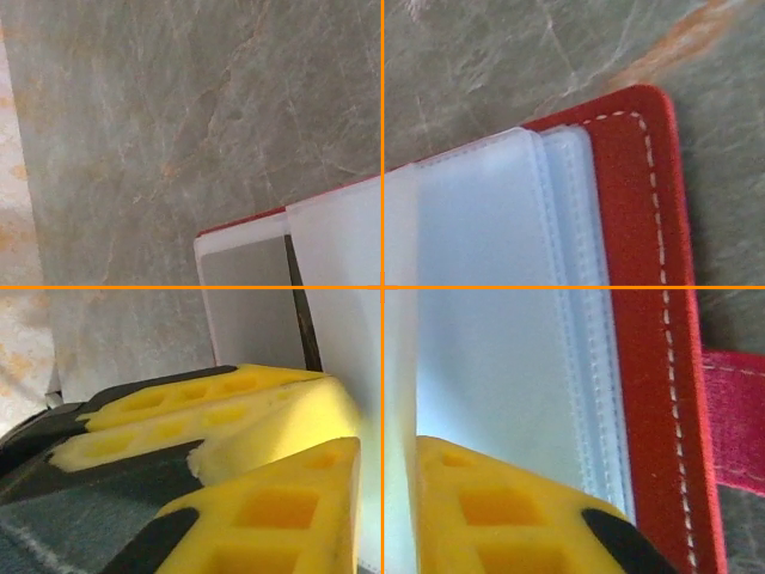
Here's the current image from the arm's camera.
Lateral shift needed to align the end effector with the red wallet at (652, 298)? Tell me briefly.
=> 40 mm to the right, roughly.
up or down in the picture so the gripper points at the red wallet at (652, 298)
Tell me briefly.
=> Go up.
